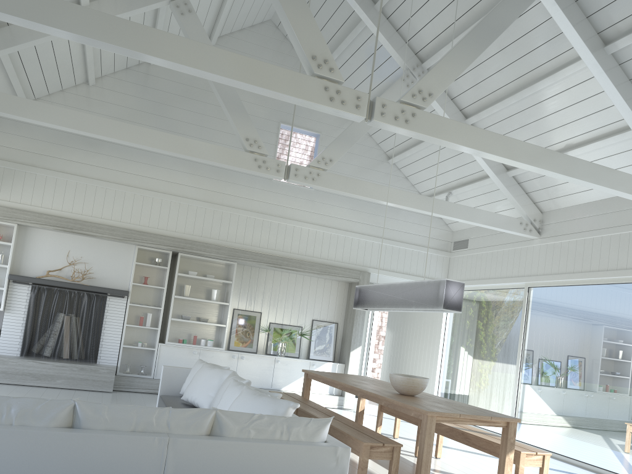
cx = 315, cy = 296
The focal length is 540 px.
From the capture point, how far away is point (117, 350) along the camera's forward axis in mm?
8229

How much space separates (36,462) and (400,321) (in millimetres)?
9512

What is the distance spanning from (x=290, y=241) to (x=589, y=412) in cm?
511

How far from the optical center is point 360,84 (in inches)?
346

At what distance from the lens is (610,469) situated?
6.51 meters

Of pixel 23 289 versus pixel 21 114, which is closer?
pixel 21 114

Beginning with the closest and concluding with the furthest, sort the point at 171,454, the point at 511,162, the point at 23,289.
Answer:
the point at 171,454
the point at 511,162
the point at 23,289

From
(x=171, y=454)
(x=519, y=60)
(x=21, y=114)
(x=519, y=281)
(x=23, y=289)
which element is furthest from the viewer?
(x=519, y=281)

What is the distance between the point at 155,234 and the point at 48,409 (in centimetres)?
580

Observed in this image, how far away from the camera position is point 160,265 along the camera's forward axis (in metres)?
8.54

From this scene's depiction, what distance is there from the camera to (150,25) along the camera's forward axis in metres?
7.29

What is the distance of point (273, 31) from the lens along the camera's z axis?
9112mm

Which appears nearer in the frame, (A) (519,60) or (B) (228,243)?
(A) (519,60)

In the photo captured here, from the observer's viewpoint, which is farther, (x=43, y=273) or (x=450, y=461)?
(x=43, y=273)

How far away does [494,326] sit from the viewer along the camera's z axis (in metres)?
8.93

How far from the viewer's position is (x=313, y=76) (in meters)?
4.40

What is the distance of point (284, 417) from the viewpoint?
10.8 feet

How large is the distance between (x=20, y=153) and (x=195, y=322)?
3473 millimetres

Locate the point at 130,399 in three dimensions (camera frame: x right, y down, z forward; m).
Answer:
(-2.57, 1.42, 7.54)

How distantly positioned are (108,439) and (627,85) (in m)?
5.90

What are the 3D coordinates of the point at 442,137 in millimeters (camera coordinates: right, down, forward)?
(1124, -1407, 4823)

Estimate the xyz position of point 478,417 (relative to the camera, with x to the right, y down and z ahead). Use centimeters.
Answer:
(130, 97, 435)

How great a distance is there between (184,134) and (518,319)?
5969 mm
